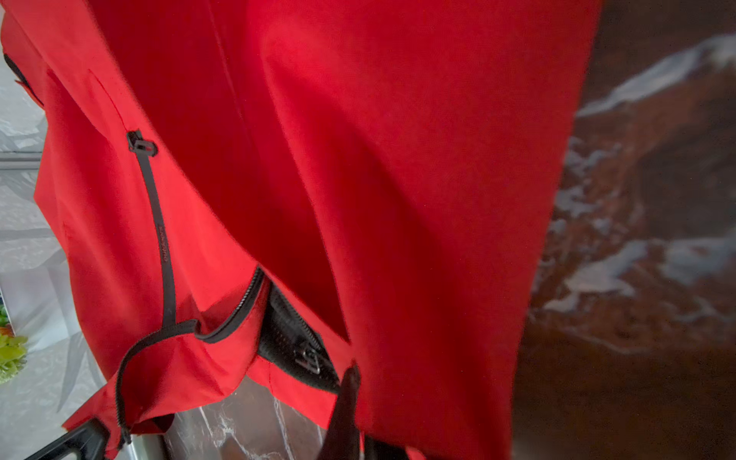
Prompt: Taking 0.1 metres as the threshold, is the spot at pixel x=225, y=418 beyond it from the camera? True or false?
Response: True.

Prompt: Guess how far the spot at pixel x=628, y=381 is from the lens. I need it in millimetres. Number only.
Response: 62

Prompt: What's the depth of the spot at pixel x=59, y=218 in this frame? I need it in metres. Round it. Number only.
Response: 0.22

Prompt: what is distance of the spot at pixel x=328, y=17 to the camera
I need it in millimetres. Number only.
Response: 73

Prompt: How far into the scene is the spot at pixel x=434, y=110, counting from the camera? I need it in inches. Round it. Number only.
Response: 3

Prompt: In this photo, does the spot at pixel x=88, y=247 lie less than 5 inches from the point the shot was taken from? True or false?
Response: False.

